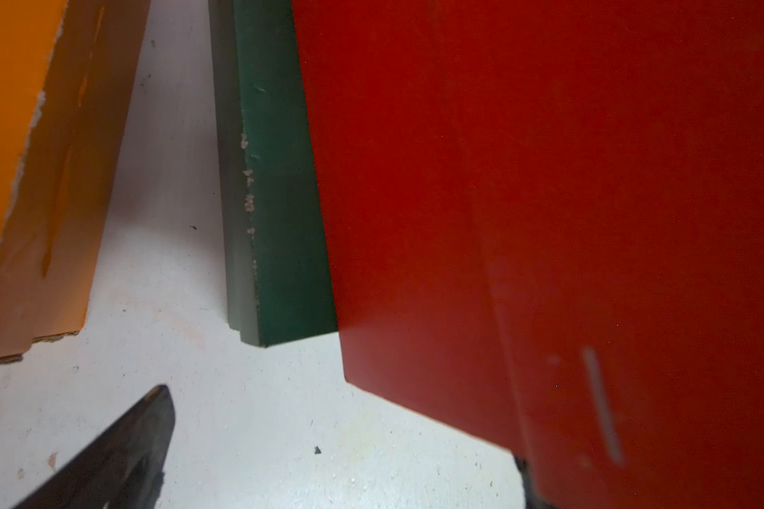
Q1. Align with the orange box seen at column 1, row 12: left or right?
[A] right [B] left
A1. [B] left

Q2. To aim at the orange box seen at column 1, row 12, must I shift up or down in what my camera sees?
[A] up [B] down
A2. [A] up

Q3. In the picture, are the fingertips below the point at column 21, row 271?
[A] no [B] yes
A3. [B] yes

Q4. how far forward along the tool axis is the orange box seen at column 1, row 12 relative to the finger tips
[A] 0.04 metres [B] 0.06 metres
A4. [B] 0.06 metres

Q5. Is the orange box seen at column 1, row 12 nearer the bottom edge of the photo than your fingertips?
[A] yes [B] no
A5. [B] no

